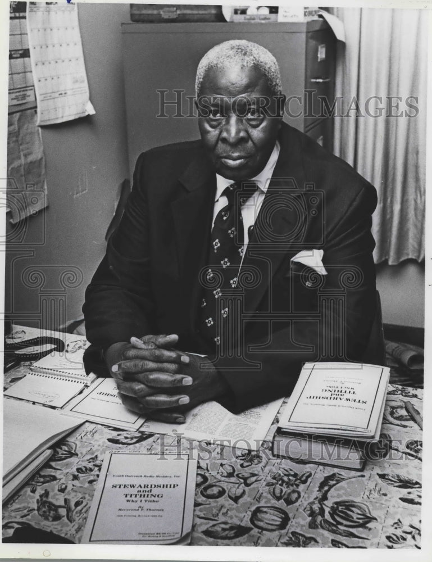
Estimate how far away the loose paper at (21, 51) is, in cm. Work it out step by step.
Edges: (21, 1), (21, 110)
Physical size ≈ 23.5 cm
Size in pixels = 110 - 1 = 109 px
Focal length ≈ 550 px
Distance = focal length * physical size / size in pixels = 550 * 23.5 / 109 = 118.6 cm
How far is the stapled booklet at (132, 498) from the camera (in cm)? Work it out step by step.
Edges: (92, 498), (195, 497)
Physical size ≈ 18.3 cm
Size in pixels = sqrt((195 - 92)^2 + (498 - 497)^2) = 103 px
Distance = focal length * physical size / size in pixels = 550 * 18.3 / 103 = 97.7 cm
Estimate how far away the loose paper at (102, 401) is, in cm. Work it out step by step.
Edges: (97, 380), (138, 429)
Physical size ≈ 12.5 cm
Size in pixels = sqrt((138 - 97)^2 + (429 - 380)^2) = 64 px
Distance = focal length * physical size / size in pixels = 550 * 12.5 / 64 = 107.4 cm
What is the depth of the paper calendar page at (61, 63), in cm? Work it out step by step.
Edges: (52, 2), (66, 122)
Physical size ≈ 26.3 cm
Size in pixels = sqrt((66 - 52)^2 + (122 - 2)^2) = 121 px
Distance = focal length * physical size / size in pixels = 550 * 26.3 / 121 = 119.5 cm
